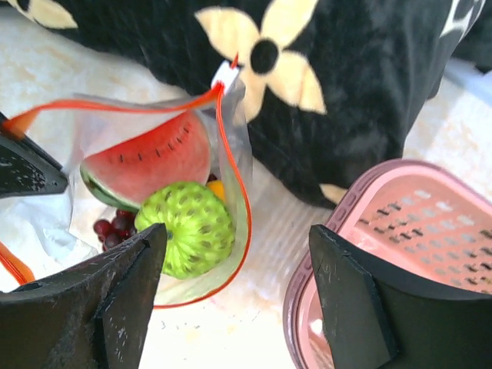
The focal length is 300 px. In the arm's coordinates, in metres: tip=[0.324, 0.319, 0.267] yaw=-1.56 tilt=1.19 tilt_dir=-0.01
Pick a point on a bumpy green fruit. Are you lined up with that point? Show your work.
Bumpy green fruit: pixel (195, 217)
Spot straight below the gripper: (233, 248)
Gap right in the picture ≈ -0.028 m
Gap up in the picture ≈ 0.018 m
Picture right, in the arm's axes = (cos(yaw), sin(yaw)) = (cos(-1.56), sin(-1.56)) = (0.011, -1.000)
Picture up, in the arm's axes = (-sin(yaw), cos(yaw)) = (1.000, 0.011)
Move = gap right × picture right + gap up × picture up = -0.028 × (0.011, -1.000) + 0.018 × (1.000, 0.011) = (0.018, 0.028) m
Goal = tip + move = (0.324, 0.319) + (0.018, 0.028) = (0.342, 0.347) m
Length of the move = √(0.018² + 0.028²) = 0.033 m
Lined up (within 0.02 m)? 0.033 ≥ 0.02, so no
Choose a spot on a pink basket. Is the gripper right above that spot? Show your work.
Pink basket: pixel (407, 211)
Spot straight below the gripper: (233, 248)
Gap right in the picture ≈ 0.181 m
Gap up in the picture ≈ 0.045 m
Picture right, in the arm's axes = (cos(yaw), sin(yaw)) = (cos(-1.56), sin(-1.56)) = (0.011, -1.000)
Picture up, in the arm's axes = (-sin(yaw), cos(yaw)) = (1.000, 0.011)
Move = gap right × picture right + gap up × picture up = 0.181 × (0.011, -1.000) + 0.045 × (1.000, 0.011) = (0.047, -0.181) m
Goal = tip + move = (0.324, 0.319) + (0.047, -0.181) = (0.371, 0.138) m
Length of the move = √(0.047² + (-0.181)²) = 0.187 m
Lined up (within 0.02 m)? 0.187 ≥ 0.02, so no
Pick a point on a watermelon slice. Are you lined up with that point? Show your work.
Watermelon slice: pixel (121, 174)
Spot straight below the gripper: (233, 248)
Gap right in the picture ≈ -0.093 m
Gap up in the picture ≈ 0.058 m
Picture right, in the arm's axes = (cos(yaw), sin(yaw)) = (cos(-1.56), sin(-1.56)) = (0.011, -1.000)
Picture up, in the arm's axes = (-sin(yaw), cos(yaw)) = (1.000, 0.011)
Move = gap right × picture right + gap up × picture up = -0.093 × (0.011, -1.000) + 0.058 × (1.000, 0.011) = (0.057, 0.094) m
Goal = tip + move = (0.324, 0.319) + (0.057, 0.094) = (0.381, 0.413) m
Length of the move = √(0.057² + 0.094²) = 0.110 m
Lined up (within 0.02 m)? 0.110 ≥ 0.02, so no
